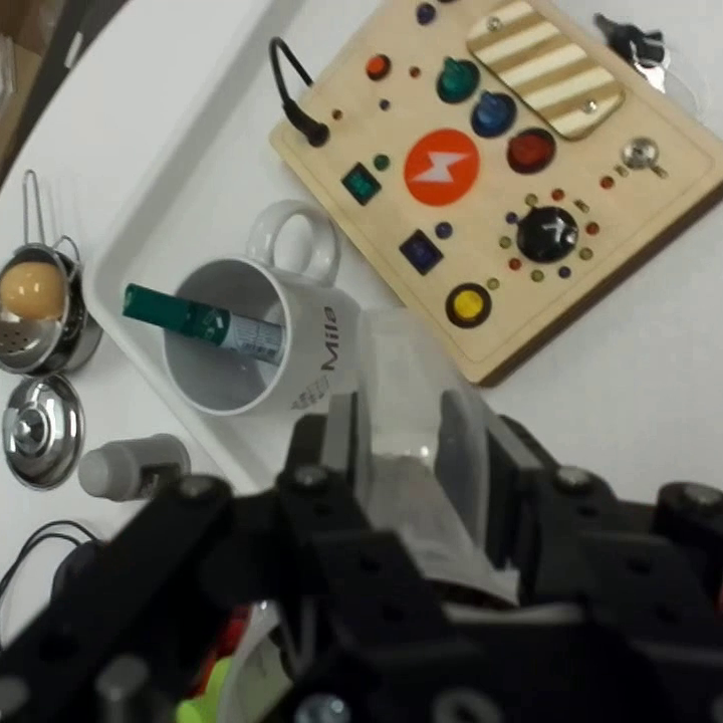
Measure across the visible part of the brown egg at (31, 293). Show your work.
Physical span ≈ 4.5 cm
Endpoints: (31, 261), (31, 319)
Span in pixels = 319 - 261 = 58 px
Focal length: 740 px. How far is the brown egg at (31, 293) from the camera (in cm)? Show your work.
Distance = focal length × physical span / span in pixels = 740 × 4.5 / 58 = 57.4 cm
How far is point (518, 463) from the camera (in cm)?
13.7
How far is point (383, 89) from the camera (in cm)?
42.1
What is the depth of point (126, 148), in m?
0.57
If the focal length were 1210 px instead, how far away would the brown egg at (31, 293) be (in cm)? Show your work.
Distance = focal length × physical span / span in pixels = 1210 × 4.5 / 58 = 93.9 cm
